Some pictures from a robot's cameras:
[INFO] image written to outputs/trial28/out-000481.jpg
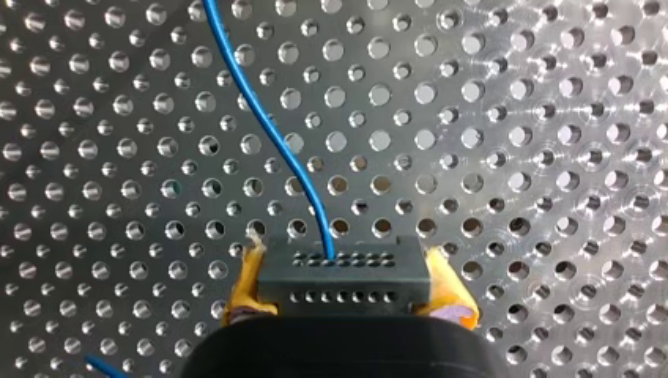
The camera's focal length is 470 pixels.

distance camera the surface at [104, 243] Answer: The surface at [104, 243] sits about 23.6 centimetres away.
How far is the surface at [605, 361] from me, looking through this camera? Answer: 21.8 centimetres.
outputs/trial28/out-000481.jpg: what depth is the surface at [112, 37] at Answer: The camera is 22.0 centimetres from the surface at [112, 37].
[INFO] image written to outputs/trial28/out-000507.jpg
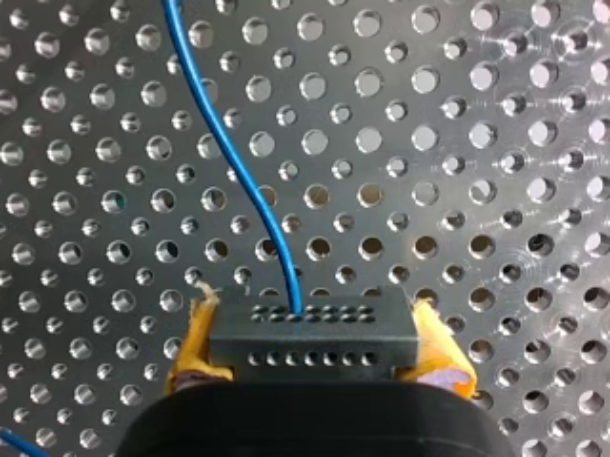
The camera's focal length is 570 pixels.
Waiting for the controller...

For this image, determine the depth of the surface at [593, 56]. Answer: Close to 19.9 centimetres.
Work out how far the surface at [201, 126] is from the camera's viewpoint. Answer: It's 21.8 centimetres away.
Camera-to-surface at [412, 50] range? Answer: 20.5 centimetres or so.
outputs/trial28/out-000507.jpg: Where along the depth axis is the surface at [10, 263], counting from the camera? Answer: Close to 23.5 centimetres.
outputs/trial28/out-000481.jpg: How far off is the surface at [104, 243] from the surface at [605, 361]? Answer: roughly 24.4 centimetres
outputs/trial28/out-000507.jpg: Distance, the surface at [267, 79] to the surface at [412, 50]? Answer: Just about 5.3 centimetres.
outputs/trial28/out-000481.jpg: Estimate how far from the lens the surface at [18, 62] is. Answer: I'd say 22.7 centimetres.
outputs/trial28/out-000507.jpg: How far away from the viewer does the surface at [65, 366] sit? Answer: It's about 23.9 centimetres away.
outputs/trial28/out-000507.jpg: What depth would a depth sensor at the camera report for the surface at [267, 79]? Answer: Close to 21.2 centimetres.
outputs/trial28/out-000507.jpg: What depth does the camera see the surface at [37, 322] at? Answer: About 23.8 centimetres.
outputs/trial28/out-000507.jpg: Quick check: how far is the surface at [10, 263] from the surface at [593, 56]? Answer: My estimate is 23.4 centimetres.
